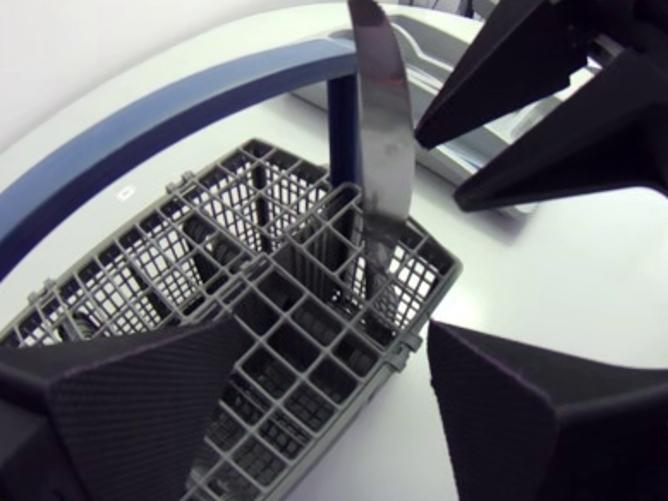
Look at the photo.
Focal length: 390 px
Is the spot at (x=636, y=326) out past 20 cm from the camera?
a) No
b) Yes
b
From where this photo was taken, how far away is the spot at (x=485, y=199)?
a) 19.9 cm
b) 6.5 cm
c) 34.6 cm
d) 11.4 cm
d
What depth would a depth sensor at the camera report for the spot at (x=313, y=472)?
a) 12.4 cm
b) 41.1 cm
c) 22.6 cm
c
farther from camera: the spot at (x=268, y=42) or the spot at (x=625, y=210)?
a) the spot at (x=268, y=42)
b) the spot at (x=625, y=210)
a
Is it the spot at (x=124, y=143) or the spot at (x=150, y=71) that's farther from the camera?
a) the spot at (x=150, y=71)
b) the spot at (x=124, y=143)
a
How far would I have to move to get from the spot at (x=625, y=210) to the spot at (x=150, y=71) in a straight line?
a) 143.3 cm
b) 71.1 cm
c) 35.3 cm
b
